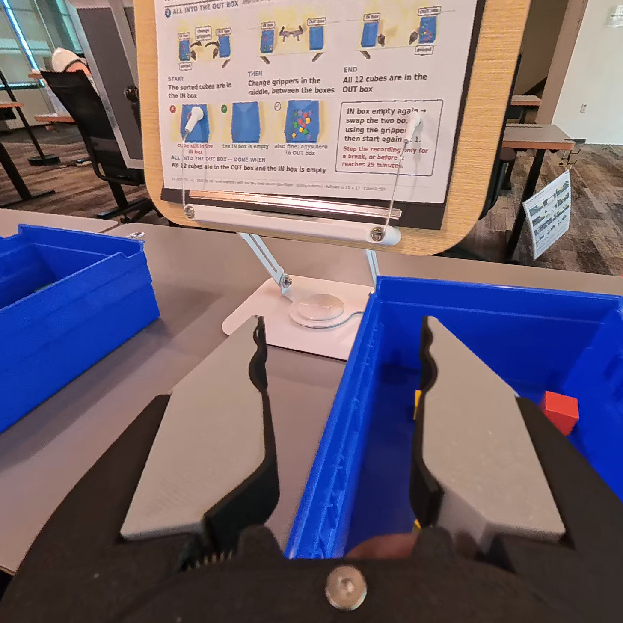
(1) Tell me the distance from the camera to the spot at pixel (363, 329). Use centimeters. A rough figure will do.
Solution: approx. 26 cm
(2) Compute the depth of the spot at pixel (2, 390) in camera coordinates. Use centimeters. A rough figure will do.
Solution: approx. 33 cm
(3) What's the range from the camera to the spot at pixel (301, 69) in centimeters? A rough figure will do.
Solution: approx. 31 cm
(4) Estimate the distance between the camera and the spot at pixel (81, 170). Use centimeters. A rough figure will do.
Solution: approx. 507 cm
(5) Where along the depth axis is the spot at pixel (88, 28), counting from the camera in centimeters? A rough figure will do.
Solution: approx. 80 cm
